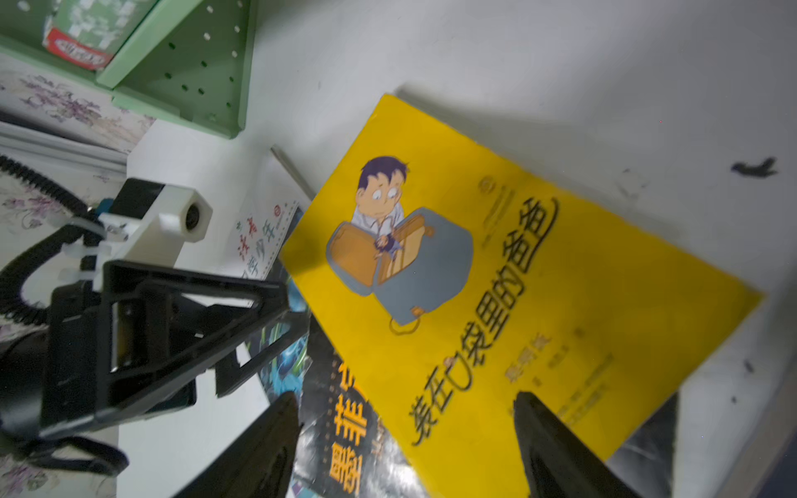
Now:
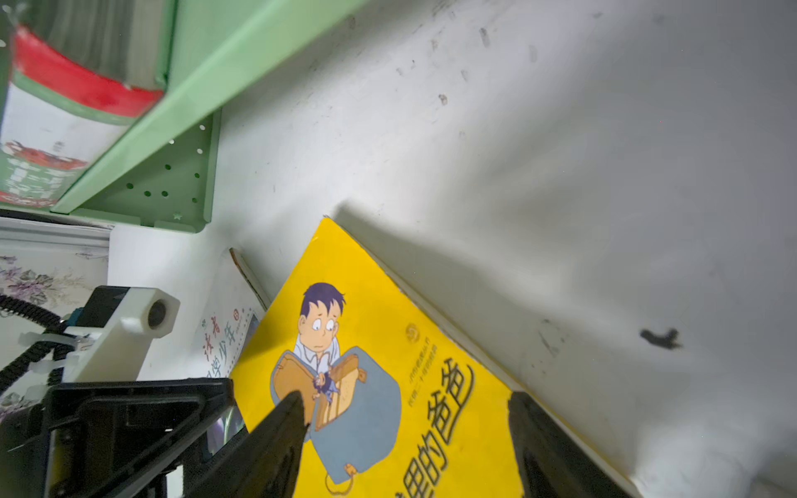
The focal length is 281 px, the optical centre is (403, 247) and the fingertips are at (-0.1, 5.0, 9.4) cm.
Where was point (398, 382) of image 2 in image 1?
[469, 230]
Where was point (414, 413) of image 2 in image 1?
[488, 253]
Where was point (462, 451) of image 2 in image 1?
[541, 276]
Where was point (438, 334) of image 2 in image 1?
[518, 178]
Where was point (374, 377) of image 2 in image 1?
[442, 230]
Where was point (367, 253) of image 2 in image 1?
[435, 119]
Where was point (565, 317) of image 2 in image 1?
[648, 162]
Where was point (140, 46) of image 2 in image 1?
out of view
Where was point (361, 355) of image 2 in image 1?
[428, 213]
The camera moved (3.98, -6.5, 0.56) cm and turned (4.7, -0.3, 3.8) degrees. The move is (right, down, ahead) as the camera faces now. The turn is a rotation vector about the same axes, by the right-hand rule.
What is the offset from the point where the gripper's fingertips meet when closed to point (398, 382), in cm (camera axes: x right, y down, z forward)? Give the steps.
In image 1: (469, 230)
Lens distortion: small
Without the rotation = (469, 230) rotated by (-4.7, 0.3, -3.8) degrees = (470, 249)
Disparity in y = 249 - 382 = -133 px
Pixels from centre = 249 - 247 = 2 px
Depth = (focal length × move down - pixels from centre × move ahead) / disparity = (281 × (-6.5) - 2 × 0.56) / (-133) = (-1826.5 - 1.12) / (-133) = -1827.62 / (-133) = 13.7 cm
Right of the camera ≈ -0.3 cm
Down from the camera ≈ 6.2 cm
Offset = (right, down, depth) - fingertips = (-0.3, 6.2, 13.7) - (-0.1, 5.0, 9.4) = (-0.2, 1.2, 4.3) cm
If I closed now, would that point be between the fingertips? no
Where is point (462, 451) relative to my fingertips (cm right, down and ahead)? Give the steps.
In image 1: (541, 276)
Lens distortion: small
Without the rotation = (541, 276) rotated by (-4.7, 0.3, -3.8) degrees = (547, 290)
Disparity in y = 290 - 451 = -161 px
Pixels from centre = 290 - 247 = 43 px
Depth = (focal length × move down - pixels from centre × move ahead) / disparity = (281 × (-6.5) - 43 × 0.56) / (-161) = (-1826.5 - 24.08) / (-161) = -1850.58 / (-161) = 11.5 cm
Right of the camera ≈ 2.4 cm
Down from the camera ≈ 7.9 cm
Offset = (right, down, depth) - fingertips = (2.4, 7.9, 11.5) - (-0.1, 5.0, 9.4) = (2.5, 2.9, 2.1) cm
If I closed now, would that point be between the fingertips? no
